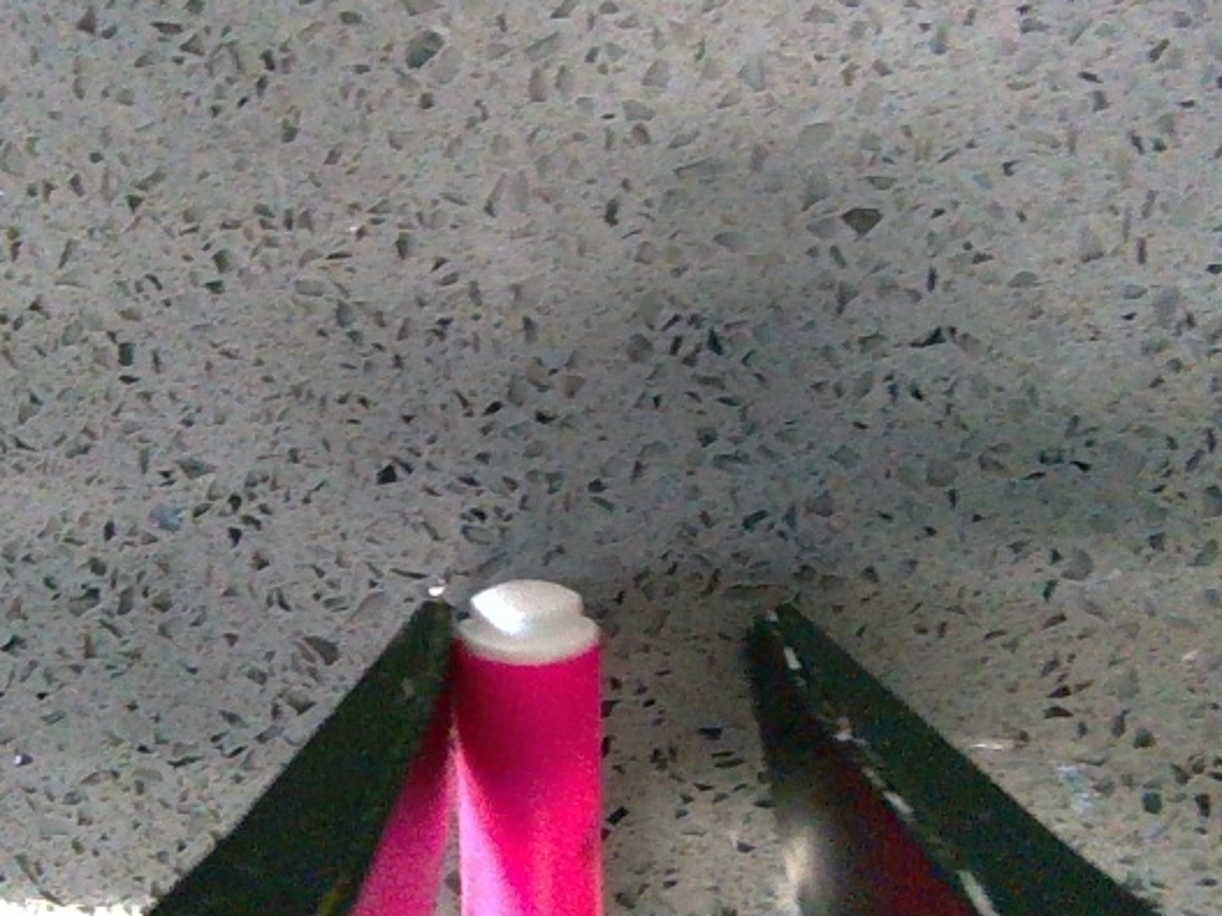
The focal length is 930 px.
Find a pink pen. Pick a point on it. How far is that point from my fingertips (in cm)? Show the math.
Where the fingertips would meet: pixel (583, 631), depth ≈ 10.0 cm
Pink pen: pixel (527, 703), depth ≈ 8.9 cm
Ahead = object depth − fingertip depth = 8.9 − 10.0 = -1.1 cm
Right of the fingertips ≈ -0.6 cm
Down from the fingertips ≈ 0.5 cm
Straight-line distance = √(ahead² + right² + down²) = √((-1.1)² + (-0.6)² + 0.5²) = 1.3 cm
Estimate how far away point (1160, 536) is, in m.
0.098
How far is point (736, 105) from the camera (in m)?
0.098
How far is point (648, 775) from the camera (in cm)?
10.5
